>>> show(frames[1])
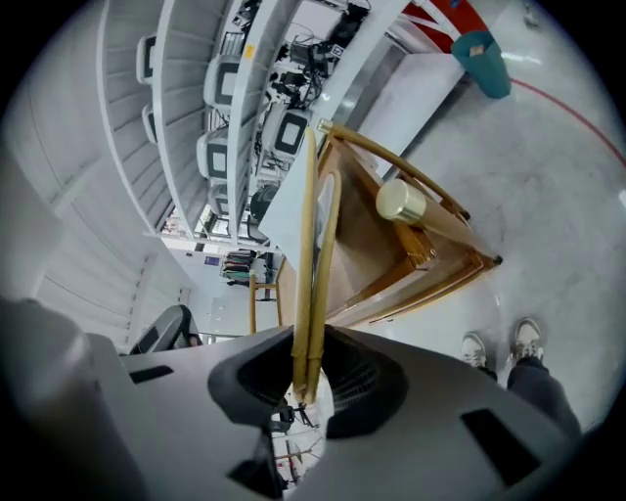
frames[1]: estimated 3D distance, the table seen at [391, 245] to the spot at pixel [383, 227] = 2.0 centimetres
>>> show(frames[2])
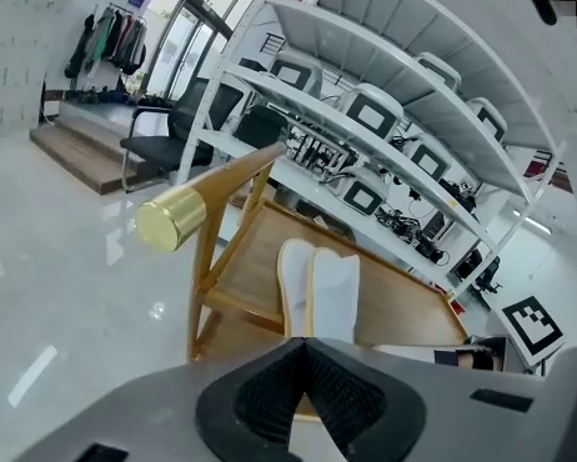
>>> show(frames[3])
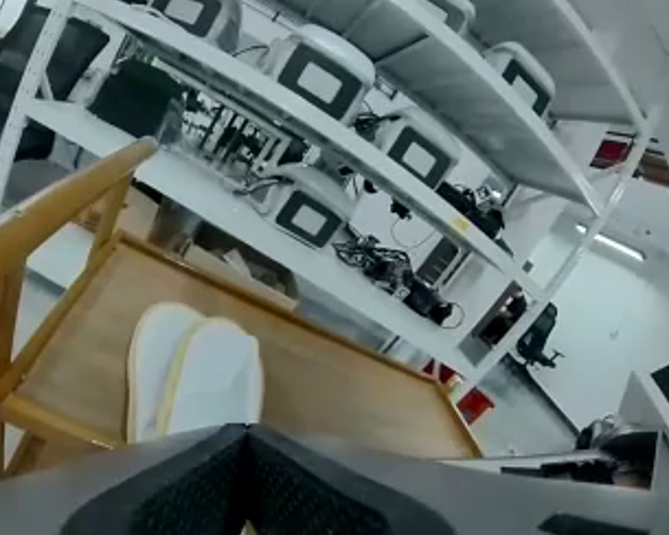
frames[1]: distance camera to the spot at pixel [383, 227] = 12.9 centimetres
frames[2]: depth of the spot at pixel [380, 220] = 128.7 centimetres
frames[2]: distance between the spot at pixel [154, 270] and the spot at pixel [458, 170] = 246.6 centimetres
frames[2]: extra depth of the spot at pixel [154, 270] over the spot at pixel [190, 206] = 81.2 centimetres
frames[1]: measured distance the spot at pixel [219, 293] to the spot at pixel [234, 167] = 414.4 centimetres
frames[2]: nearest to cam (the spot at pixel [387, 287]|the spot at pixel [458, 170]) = the spot at pixel [387, 287]
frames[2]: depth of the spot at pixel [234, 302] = 19.6 centimetres
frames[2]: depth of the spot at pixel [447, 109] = 73.4 centimetres
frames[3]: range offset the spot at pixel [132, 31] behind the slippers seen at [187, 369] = 66.8 centimetres
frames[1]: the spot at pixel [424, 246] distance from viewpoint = 8.7 centimetres
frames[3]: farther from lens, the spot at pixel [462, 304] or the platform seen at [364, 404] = the spot at pixel [462, 304]
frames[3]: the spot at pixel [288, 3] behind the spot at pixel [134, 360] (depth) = 92.3 centimetres
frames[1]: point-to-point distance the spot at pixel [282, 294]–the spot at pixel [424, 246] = 58.3 centimetres
